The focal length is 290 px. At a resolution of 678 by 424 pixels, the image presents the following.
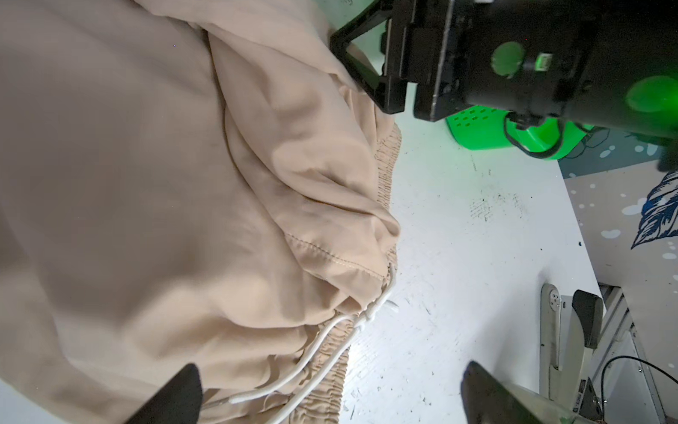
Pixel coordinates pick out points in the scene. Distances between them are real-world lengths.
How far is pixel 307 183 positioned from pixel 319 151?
0.022 metres

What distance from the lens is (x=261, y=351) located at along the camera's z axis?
0.191m

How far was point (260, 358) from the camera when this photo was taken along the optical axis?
19.5 centimetres

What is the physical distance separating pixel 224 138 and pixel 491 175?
353mm

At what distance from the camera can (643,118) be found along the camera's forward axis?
5.14 inches

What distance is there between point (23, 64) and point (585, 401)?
679mm

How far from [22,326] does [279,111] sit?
0.177m

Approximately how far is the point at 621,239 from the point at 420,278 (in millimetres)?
481

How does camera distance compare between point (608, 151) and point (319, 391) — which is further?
point (608, 151)

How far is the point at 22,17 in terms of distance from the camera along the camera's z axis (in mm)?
139

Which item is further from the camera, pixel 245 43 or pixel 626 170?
pixel 626 170

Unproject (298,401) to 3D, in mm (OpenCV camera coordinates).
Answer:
(-30, 127, 208)

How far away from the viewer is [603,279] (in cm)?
58.7

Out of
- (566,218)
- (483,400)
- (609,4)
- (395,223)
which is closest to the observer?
(483,400)

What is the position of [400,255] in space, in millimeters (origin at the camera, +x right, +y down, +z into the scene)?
(64, 42, 304)

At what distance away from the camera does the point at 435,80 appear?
16.0cm

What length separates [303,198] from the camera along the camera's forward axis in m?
0.188

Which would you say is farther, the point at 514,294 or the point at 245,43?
the point at 514,294

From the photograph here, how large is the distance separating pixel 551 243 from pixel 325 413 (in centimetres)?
42.6

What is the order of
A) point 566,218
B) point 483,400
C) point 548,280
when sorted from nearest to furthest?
point 483,400, point 548,280, point 566,218

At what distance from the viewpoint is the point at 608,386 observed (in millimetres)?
490

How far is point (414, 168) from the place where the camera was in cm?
32.8

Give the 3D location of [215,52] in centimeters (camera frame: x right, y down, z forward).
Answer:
(-8.4, -10.1, 19.2)
